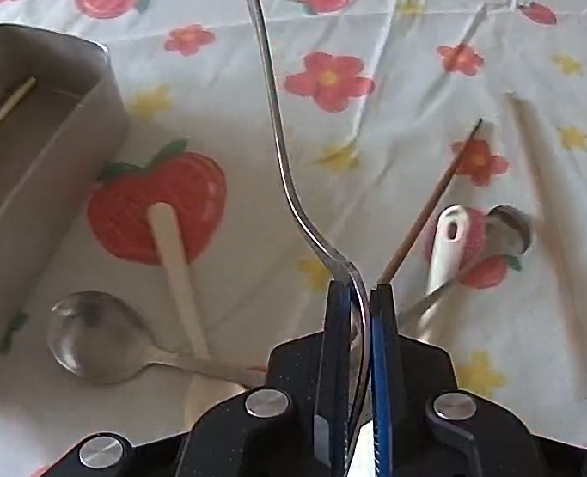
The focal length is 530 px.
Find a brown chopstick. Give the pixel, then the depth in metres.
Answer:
(431, 201), 0.287 metres

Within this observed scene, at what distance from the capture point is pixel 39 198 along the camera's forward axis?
243 mm

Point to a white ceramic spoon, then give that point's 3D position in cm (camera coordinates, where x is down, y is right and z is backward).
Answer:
[449,244], at (0.4, 7.9, -26.2)

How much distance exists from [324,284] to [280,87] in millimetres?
141

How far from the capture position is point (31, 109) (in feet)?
1.049

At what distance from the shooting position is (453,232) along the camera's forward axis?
0.876 feet

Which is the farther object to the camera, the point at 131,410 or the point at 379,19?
the point at 379,19

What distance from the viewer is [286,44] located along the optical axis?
0.354m

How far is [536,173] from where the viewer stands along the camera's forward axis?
297mm

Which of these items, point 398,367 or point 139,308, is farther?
point 139,308

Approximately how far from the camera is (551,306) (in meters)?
0.253

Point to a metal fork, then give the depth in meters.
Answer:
(275, 124), 0.315 meters

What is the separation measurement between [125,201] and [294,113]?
0.378 feet

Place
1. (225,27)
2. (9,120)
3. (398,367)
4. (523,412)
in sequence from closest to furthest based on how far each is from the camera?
1. (398,367)
2. (523,412)
3. (9,120)
4. (225,27)

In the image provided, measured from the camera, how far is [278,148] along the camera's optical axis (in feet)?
1.001

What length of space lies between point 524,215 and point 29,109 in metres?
0.322

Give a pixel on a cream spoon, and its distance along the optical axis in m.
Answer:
[180, 270], 0.263 m

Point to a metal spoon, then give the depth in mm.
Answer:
(94,339), 240 mm

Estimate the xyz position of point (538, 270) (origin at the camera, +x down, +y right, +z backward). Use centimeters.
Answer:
(2.0, 13.0, -26.4)

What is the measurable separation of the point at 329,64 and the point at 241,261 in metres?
0.157

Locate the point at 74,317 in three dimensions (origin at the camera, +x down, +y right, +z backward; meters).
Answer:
(0.040, -0.107, -0.241)

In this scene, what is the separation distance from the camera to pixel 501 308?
253mm
